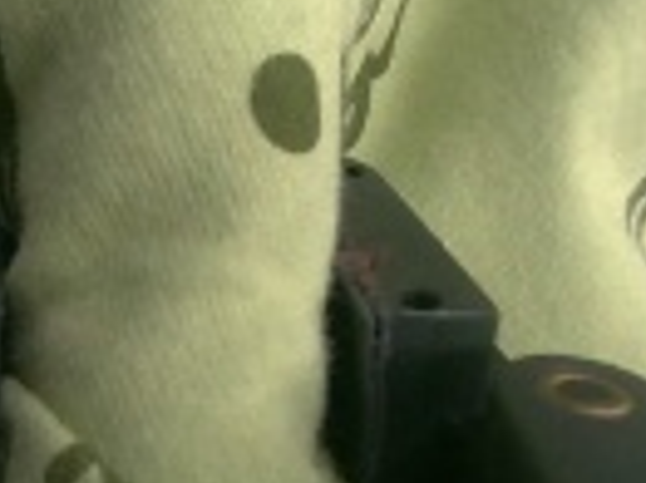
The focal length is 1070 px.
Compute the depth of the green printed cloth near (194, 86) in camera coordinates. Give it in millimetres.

Around 80 mm.

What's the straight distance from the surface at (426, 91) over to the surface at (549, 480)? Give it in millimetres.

It comes to 60 mm.

